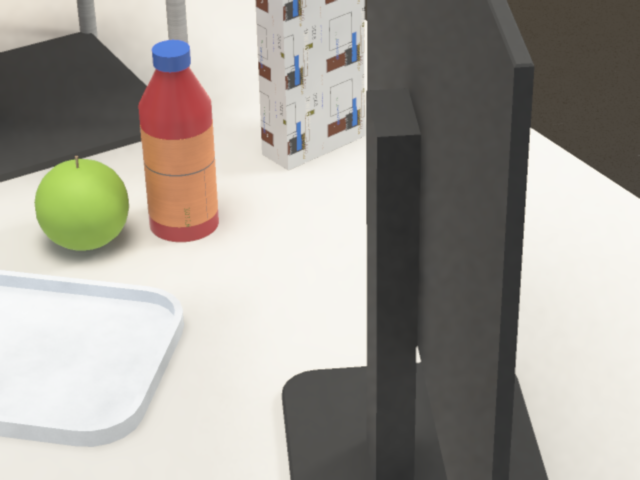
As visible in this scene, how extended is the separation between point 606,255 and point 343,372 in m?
0.266

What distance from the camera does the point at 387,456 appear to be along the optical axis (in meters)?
1.049

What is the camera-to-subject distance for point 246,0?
5.628ft

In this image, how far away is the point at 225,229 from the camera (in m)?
1.350

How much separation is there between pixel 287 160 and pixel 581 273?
0.286 metres

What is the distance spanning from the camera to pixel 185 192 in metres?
1.309

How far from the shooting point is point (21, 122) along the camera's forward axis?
1.491 metres

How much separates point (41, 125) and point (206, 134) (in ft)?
0.829

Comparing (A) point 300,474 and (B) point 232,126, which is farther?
(B) point 232,126

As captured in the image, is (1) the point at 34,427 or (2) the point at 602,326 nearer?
(1) the point at 34,427

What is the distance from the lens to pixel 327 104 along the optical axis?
1.422 metres

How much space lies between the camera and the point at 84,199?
128.4cm

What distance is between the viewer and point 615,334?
1.221m

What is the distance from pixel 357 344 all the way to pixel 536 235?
20.7 centimetres

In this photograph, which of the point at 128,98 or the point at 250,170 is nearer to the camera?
the point at 250,170

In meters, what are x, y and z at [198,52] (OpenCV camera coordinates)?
(-0.121, -0.186, 1.618)

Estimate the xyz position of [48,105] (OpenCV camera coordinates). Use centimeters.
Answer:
(-25.3, -12.5, 151.6)

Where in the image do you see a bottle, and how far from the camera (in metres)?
[178,148], 1.286 metres
